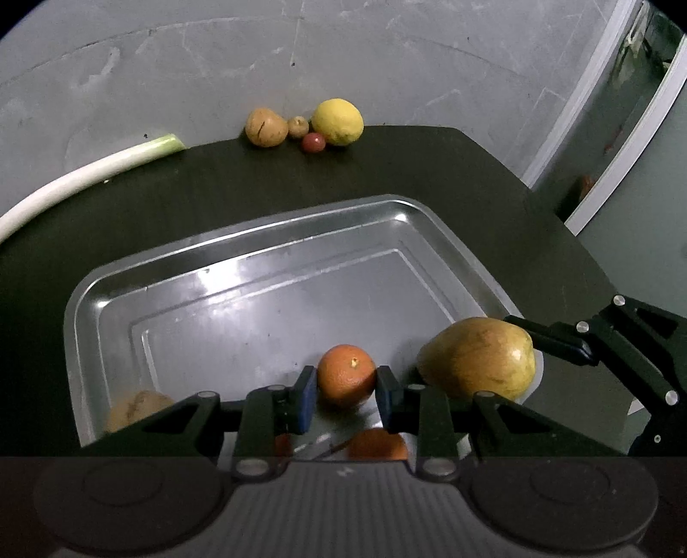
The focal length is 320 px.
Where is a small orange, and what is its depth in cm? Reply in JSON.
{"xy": [347, 374], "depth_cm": 14.8}
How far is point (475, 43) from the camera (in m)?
0.334
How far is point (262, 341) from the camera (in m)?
0.184
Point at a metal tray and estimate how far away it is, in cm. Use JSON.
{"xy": [241, 253], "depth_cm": 21.4}
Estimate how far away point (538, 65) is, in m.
0.421
